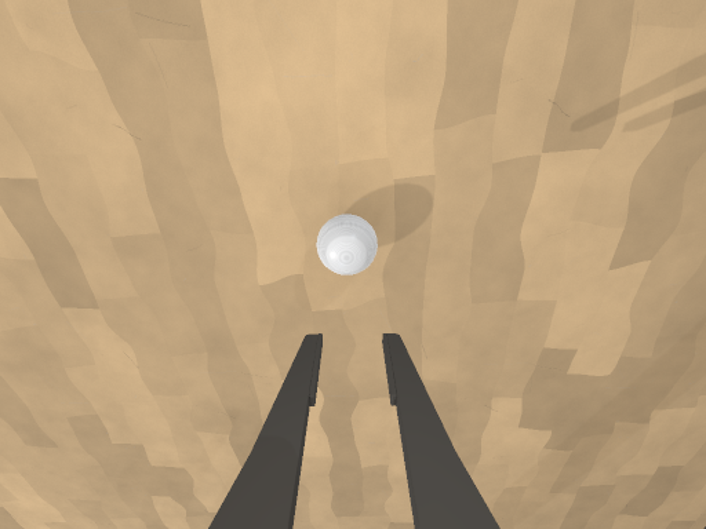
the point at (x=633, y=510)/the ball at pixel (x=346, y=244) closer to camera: The ball at pixel (x=346, y=244).
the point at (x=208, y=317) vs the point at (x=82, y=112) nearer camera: The point at (x=82, y=112).
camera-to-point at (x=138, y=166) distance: 21.3 cm.
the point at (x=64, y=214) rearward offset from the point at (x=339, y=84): 4.0 cm.
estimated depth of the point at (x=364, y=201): 22.3 cm.
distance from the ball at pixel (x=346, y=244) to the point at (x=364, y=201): 4.6 cm.
